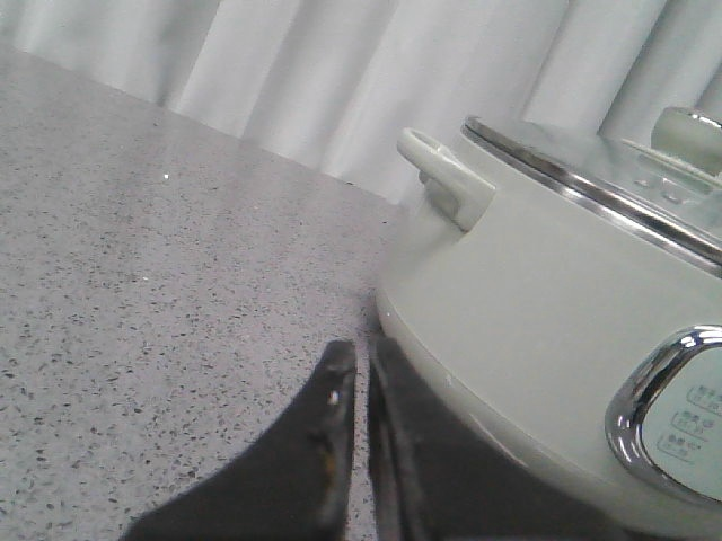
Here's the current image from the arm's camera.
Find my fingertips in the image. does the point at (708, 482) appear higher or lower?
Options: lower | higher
lower
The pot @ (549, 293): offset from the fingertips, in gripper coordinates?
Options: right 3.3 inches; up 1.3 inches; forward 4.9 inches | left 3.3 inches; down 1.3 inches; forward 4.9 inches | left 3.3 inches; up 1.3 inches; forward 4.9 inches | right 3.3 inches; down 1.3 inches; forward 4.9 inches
right 3.3 inches; down 1.3 inches; forward 4.9 inches
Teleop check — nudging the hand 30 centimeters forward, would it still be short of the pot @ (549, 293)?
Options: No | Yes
No
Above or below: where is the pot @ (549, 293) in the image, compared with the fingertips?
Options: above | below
above
